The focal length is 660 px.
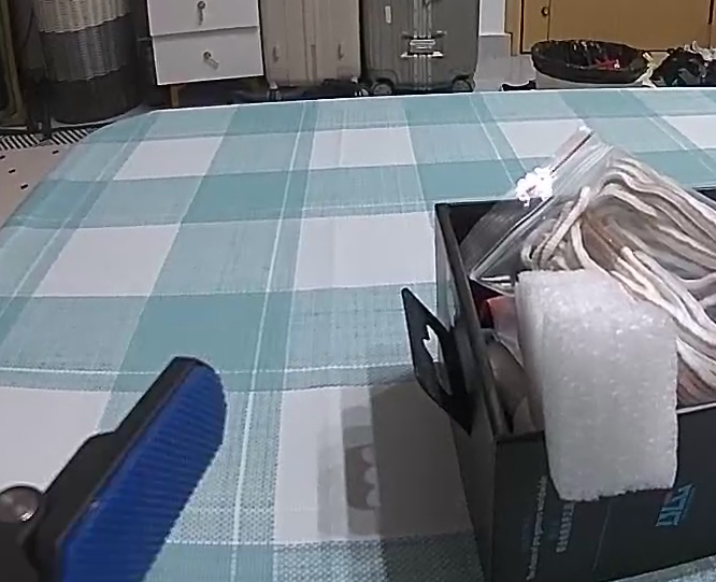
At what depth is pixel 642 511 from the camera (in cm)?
15.8

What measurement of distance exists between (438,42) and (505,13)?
60.3cm

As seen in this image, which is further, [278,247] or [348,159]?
[348,159]

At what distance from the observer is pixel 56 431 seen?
0.249 metres

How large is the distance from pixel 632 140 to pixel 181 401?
0.459 m

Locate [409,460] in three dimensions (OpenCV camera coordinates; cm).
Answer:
(1.6, 6.1, 23.2)

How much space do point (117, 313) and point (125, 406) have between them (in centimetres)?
7.0

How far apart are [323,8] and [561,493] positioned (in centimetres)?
187.3

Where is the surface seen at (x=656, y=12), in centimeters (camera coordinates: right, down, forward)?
(115.1, -108.0, 222.7)

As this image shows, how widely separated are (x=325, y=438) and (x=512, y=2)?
233.6 centimetres

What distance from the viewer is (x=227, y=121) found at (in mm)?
556

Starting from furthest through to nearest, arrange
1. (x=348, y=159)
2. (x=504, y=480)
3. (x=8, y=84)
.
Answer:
(x=8, y=84)
(x=348, y=159)
(x=504, y=480)

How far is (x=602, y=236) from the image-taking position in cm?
20.8

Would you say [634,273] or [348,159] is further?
[348,159]

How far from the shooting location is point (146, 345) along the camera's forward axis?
11.66 inches

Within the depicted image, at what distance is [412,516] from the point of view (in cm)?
21.2

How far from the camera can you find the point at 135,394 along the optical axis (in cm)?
26.9

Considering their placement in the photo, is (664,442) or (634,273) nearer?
(664,442)

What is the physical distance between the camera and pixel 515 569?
6.67 inches

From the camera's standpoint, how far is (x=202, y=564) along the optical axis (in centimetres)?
19.9

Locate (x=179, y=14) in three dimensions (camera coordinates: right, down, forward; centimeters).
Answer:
(-56.0, -77.9, 178.8)

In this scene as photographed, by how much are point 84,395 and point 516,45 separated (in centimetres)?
236.4

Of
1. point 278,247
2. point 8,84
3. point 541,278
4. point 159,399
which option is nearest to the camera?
point 159,399
